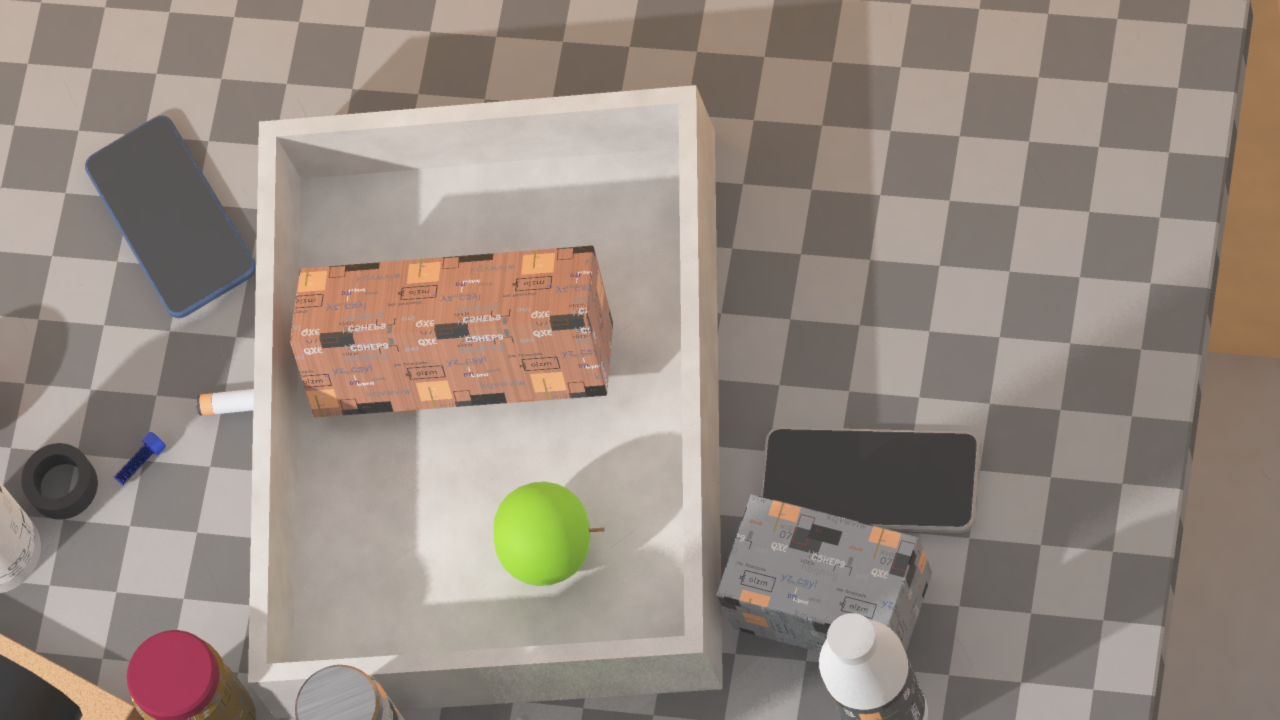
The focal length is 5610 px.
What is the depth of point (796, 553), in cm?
361.4
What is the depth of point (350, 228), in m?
3.831
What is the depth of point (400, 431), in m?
3.768
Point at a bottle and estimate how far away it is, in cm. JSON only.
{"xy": [869, 672], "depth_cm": 350.8}
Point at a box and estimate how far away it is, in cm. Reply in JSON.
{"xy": [819, 574], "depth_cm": 360.6}
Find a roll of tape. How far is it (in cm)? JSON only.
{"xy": [50, 461], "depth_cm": 379.9}
